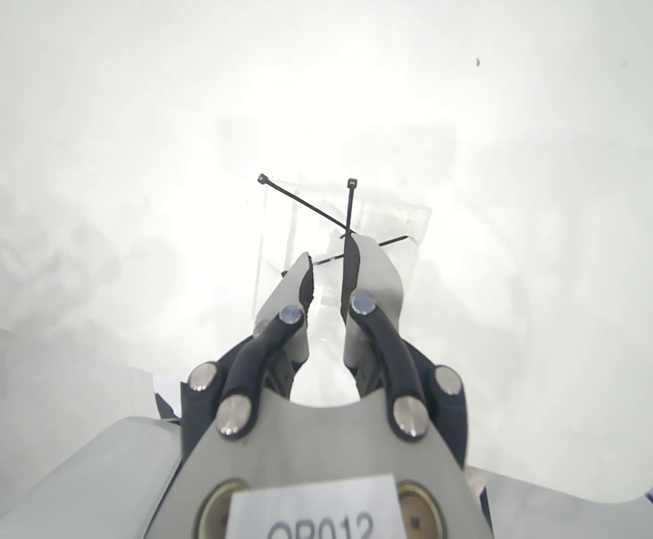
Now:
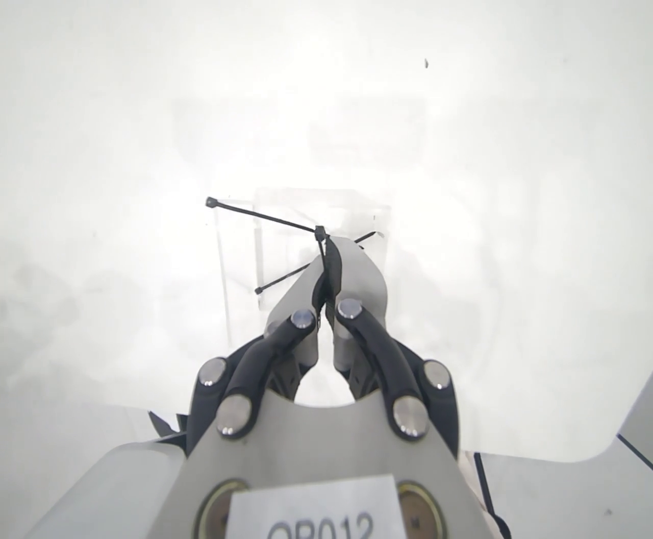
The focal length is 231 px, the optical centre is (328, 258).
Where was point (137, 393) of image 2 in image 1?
[158, 359]
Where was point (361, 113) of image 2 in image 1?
[408, 114]
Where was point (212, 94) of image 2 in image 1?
[273, 88]
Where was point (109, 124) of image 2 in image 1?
[180, 108]
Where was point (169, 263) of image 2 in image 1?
[208, 238]
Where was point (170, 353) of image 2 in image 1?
[194, 325]
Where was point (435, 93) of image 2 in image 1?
[483, 100]
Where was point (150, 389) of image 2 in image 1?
[170, 357]
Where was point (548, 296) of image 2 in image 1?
[584, 317]
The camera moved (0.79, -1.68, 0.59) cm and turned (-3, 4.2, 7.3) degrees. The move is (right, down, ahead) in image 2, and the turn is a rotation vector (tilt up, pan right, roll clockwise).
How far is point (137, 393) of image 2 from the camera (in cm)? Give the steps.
In image 1: (158, 359)
Lens distortion: small
With the camera's turn undone = (158, 359) rotated by (3, -4.2, -7.3) degrees = (149, 372)
Disparity in y = 372 - 393 = -21 px
Pixels from centre = 372 - 258 = 114 px
Depth = (focal length * move down - pixels from centre * move ahead) / disparity = (231 * (-1.68) - 114 * 0.59) / (-21) = (-388.08 - 67.26) / (-21) = -455.34 / (-21) = 21.7 cm
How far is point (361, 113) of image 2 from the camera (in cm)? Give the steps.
In image 1: (408, 114)
Lens distortion: small
With the camera's turn undone = (408, 114) rotated by (3, -4.2, -7.3) degrees = (372, 92)
Disparity in y = 92 - 113 = -21 px
Pixels from centre = 92 - 258 = -166 px
Depth = (focal length * move down - pixels from centre * move ahead) / disparity = (231 * (-1.68) - (-166) * 0.59) / (-21) = (-388.08 - (-97.94)) / (-21) = -290.14 / (-21) = 13.8 cm
